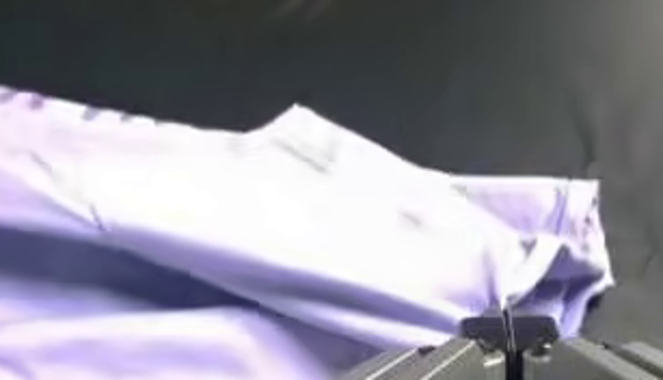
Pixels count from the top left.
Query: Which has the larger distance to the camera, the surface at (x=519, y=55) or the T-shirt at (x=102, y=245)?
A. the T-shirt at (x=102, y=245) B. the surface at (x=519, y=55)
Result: B.
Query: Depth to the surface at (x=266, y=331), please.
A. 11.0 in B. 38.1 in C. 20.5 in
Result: A.
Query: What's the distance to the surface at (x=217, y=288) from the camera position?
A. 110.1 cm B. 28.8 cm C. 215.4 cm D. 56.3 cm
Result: B.
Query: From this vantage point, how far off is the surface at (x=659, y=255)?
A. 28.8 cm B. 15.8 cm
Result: A.
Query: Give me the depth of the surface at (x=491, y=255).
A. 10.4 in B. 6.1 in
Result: A.
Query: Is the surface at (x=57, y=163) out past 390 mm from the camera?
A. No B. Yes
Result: A.
